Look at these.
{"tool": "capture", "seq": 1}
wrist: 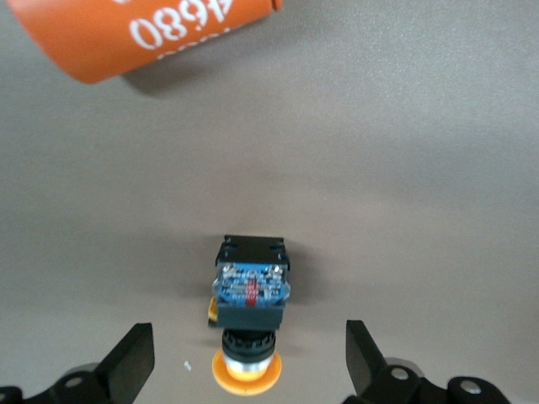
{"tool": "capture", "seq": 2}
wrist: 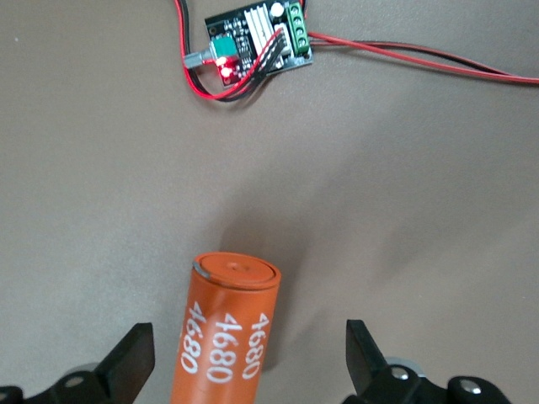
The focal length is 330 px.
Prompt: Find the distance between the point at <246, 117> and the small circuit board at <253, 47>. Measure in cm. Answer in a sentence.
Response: They're about 3.5 cm apart.

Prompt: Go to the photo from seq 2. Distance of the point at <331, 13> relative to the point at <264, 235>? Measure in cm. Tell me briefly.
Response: 12.5 cm or so.

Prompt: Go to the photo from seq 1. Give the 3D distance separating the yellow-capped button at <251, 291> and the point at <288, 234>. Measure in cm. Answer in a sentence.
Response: I'd say 3.7 cm.

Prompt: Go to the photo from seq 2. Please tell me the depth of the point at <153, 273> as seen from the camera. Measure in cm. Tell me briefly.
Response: Estimated at 19.2 cm.

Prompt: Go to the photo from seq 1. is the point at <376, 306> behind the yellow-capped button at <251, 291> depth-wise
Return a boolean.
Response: true

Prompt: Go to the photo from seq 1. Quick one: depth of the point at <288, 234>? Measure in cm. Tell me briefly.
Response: Roughly 17.6 cm from the viewpoint.

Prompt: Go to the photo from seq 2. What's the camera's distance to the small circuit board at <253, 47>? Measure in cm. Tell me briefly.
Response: About 16.8 cm from the camera.

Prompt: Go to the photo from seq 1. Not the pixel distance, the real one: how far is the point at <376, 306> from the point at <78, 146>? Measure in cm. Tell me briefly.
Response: Looks like 18.3 cm.

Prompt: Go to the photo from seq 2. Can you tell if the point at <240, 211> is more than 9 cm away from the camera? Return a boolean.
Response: true

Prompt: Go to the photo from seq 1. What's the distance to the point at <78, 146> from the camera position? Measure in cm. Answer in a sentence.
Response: It's roughly 15.5 cm from the lens.

